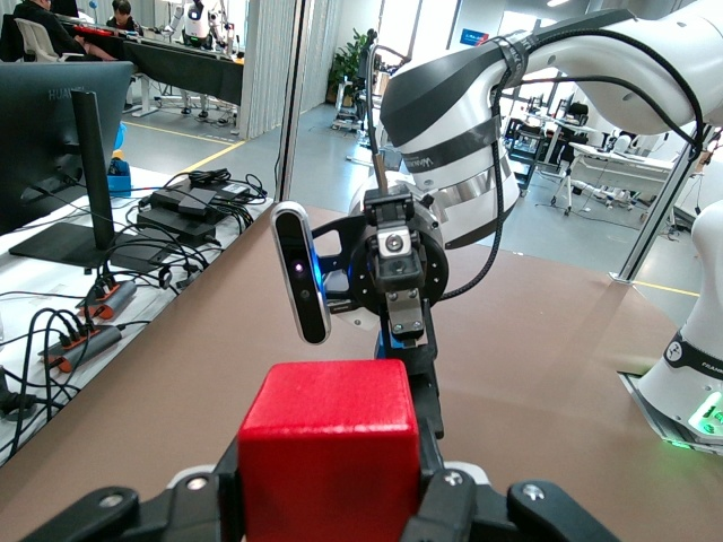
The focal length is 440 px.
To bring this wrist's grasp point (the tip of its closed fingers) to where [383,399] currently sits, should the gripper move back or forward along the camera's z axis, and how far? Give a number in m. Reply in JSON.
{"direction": "back", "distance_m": 0.028}

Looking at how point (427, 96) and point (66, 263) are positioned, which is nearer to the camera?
point (427, 96)

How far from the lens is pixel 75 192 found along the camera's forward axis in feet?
3.35

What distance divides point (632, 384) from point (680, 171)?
739 mm

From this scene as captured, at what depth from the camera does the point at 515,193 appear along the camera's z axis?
16.91 inches

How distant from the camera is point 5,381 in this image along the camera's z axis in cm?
58.4

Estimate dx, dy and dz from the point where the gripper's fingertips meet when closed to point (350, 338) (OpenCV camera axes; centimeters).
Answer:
(-1.8, 6.0, 70.0)

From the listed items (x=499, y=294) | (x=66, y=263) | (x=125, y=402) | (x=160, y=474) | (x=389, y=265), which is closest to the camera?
(x=389, y=265)

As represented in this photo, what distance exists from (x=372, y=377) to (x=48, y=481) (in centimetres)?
54.5

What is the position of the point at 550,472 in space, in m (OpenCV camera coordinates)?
(0.279, 0.296, 0.654)

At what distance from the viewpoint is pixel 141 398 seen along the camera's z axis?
63.3cm

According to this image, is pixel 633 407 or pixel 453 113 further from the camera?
pixel 633 407

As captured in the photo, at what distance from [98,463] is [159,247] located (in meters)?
0.57

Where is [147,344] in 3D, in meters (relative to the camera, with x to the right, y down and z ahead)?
(-0.368, 0.117, 0.737)

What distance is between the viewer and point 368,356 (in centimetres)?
82.2

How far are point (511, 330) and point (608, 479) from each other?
1.310ft

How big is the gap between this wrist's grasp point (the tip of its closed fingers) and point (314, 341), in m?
0.22

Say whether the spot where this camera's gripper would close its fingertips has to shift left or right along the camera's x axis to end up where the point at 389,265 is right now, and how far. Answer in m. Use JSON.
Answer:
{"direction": "right", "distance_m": 0.028}

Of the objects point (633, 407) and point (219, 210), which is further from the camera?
point (219, 210)

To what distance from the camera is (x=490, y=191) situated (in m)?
0.40

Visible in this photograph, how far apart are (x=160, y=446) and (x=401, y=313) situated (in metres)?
0.41

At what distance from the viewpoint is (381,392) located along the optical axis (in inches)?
5.53

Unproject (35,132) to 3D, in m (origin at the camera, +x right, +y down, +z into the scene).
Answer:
(-0.618, -0.269, 0.814)

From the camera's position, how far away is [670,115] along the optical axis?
419mm

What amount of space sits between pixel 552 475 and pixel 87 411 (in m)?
0.67

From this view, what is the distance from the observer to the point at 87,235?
1.02m

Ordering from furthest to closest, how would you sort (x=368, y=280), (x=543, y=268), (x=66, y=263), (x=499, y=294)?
(x=543, y=268) > (x=499, y=294) > (x=66, y=263) > (x=368, y=280)
